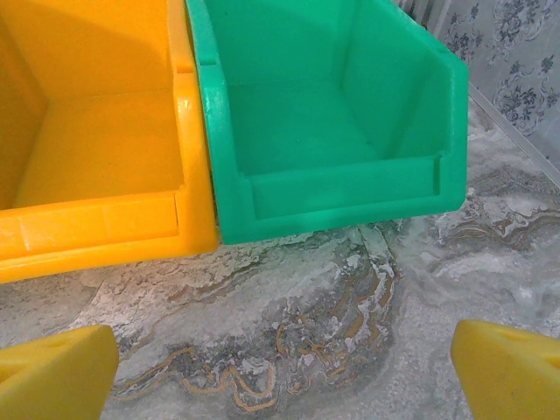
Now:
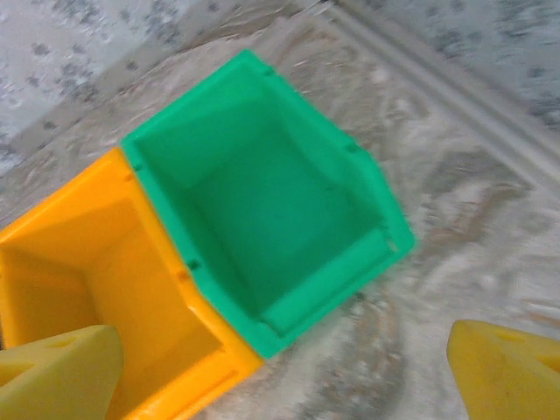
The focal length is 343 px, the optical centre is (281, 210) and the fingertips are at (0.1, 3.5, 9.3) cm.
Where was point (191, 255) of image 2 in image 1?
[208, 55]
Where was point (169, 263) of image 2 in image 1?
[176, 56]
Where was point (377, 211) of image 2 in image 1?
[441, 134]
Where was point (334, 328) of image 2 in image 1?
[315, 269]
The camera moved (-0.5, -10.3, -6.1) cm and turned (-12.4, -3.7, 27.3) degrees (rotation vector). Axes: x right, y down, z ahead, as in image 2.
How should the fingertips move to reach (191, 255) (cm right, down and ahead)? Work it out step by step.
Same point in image 1: (208, 55)
Lens distortion: small
With the camera's turn undone = (208, 55) rotated by (12.4, 3.7, -27.3) degrees = (136, 15)
Parallax in y = 15 - 255 = -240 px
Pixels from centre = 15 - 210 = -195 px
Depth = (focal length * move down - pixels from centre * move ahead) / parallax = (343 * (-10.3) - (-195) * (-6.1)) / (-240) = (-3532.9 - 1189.5) / (-240) = -4722.4 / (-240) = 19.7 cm
Right of the camera = (x - centre x) * depth / focal length = (191 - 281) * 19.7 / 343 = -5.2 cm
Down from the camera = (y - centre y) * depth / focal length = (255 - 210) * 19.7 / 343 = 2.6 cm
From the fingertips = (right, down, depth) - fingertips = (-5.2, 2.6, 19.7) - (0.1, 3.5, 9.3) = (-5.3, -0.9, 10.4) cm
Would the fingertips close on that exact spot? no
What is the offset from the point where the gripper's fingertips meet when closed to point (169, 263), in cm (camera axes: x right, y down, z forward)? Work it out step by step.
Same point in image 1: (176, 56)
Lens distortion: small
With the camera's turn undone = (176, 56) rotated by (12.4, 3.7, -27.3) degrees = (107, 34)
Parallax in y = 34 - 263 = -229 px
Pixels from centre = 34 - 210 = -176 px
Depth = (focal length * move down - pixels from centre * move ahead) / parallax = (343 * (-10.3) - (-176) * (-6.1)) / (-229) = (-3532.9 - 1073.6) / (-229) = -4606.5 / (-229) = 20.1 cm
Right of the camera = (x - centre x) * depth / focal length = (169 - 281) * 20.1 / 343 = -6.6 cm
Down from the camera = (y - centre y) * depth / focal length = (263 - 210) * 20.1 / 343 = 3.1 cm
From the fingertips = (right, down, depth) - fingertips = (-6.6, 3.1, 20.1) - (0.1, 3.5, 9.3) = (-6.7, -0.4, 10.8) cm
Would the fingertips close on that exact spot? no
